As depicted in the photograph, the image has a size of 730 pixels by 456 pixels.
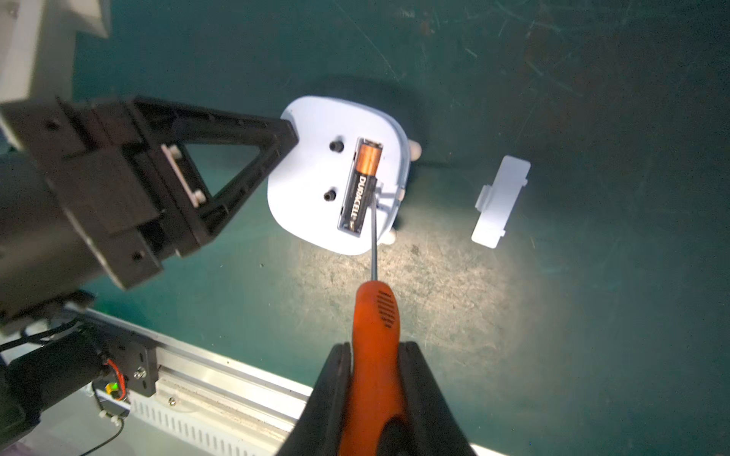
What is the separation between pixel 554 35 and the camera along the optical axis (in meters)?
0.151

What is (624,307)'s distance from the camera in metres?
0.159

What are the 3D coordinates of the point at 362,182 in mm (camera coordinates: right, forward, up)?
(-1, 159, 18)

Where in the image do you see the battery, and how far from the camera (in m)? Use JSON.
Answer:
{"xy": [361, 183], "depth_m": 0.159}

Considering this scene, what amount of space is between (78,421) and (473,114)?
625 mm

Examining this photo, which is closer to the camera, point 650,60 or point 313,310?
point 650,60

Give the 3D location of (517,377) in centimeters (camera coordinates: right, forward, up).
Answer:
(10.9, 18.3, -10.9)

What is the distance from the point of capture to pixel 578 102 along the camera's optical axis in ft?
0.497

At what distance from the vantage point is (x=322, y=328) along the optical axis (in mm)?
226

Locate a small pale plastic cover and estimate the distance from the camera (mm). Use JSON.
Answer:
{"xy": [499, 201], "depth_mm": 171}

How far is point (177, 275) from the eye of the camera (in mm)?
272

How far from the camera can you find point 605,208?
155mm

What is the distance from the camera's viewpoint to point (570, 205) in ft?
0.524

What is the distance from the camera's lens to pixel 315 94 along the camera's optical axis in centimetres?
19.8

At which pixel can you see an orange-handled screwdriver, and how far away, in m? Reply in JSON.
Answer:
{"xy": [375, 312], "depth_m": 0.092}

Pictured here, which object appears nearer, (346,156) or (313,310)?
(346,156)

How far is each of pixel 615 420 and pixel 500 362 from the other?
7.4 centimetres

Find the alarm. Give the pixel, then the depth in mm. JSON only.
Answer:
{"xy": [316, 189], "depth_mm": 171}

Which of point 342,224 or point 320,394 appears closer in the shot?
point 320,394

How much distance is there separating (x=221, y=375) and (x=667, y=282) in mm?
373

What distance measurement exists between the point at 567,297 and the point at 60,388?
0.498m
